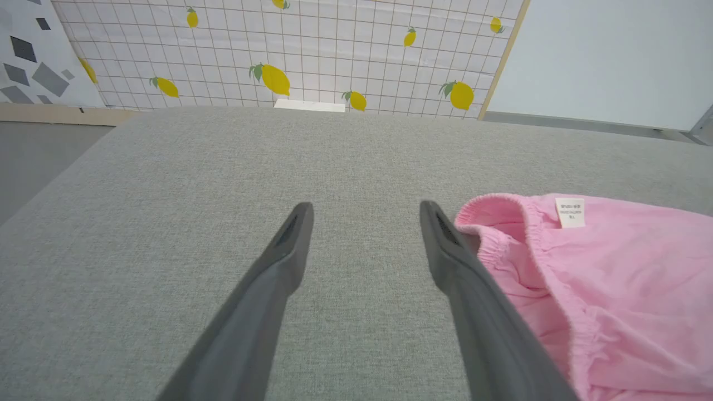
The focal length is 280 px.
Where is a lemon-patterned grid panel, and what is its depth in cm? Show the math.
Position in the image: (312, 50)
Endpoints: (84, 59), (501, 59)
Size in pixels = 501 − 84 = 417 px
True size ≈ 113.9 cm
Distance = focal length × true size / size in pixels = 280 × 113.9 / 417 = 76.5 cm
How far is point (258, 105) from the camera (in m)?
0.82
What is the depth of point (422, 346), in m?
0.16
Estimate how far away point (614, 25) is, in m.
0.82
